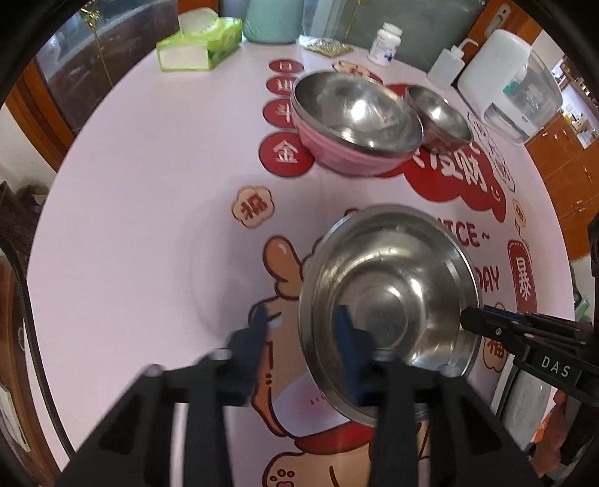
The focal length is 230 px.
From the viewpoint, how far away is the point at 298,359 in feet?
0.514

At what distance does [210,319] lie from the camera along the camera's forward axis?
0.508ft

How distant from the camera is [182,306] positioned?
0.154 meters

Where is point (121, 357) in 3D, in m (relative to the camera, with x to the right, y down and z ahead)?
(-0.141, 0.083, 0.130)

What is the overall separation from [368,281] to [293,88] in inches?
6.65

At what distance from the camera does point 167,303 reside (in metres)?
0.152

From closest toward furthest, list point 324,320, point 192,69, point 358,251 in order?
point 324,320
point 358,251
point 192,69

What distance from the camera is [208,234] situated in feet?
0.571

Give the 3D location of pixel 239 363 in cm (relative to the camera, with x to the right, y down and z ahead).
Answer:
(-2.1, 4.0, 7.6)

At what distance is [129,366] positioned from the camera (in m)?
0.130

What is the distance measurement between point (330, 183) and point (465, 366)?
0.198 metres

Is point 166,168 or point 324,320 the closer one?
point 324,320

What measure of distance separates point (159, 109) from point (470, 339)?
1.338ft

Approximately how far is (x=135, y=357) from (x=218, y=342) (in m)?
0.074

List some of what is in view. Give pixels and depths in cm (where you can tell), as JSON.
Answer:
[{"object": "squeeze bottle", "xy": [446, 64]}, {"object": "steel basin", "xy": [389, 285], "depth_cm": 17.5}, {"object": "white appliance", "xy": [513, 86]}, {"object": "tissue pack", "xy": [198, 45]}, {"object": "tablecloth", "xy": [131, 225], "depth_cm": 16.4}, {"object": "smaller dimpled steel bowl", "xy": [442, 120], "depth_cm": 23.9}]

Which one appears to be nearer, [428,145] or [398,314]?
[398,314]

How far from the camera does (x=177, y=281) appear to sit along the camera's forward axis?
159 mm

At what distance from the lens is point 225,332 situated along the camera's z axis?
15.4 centimetres
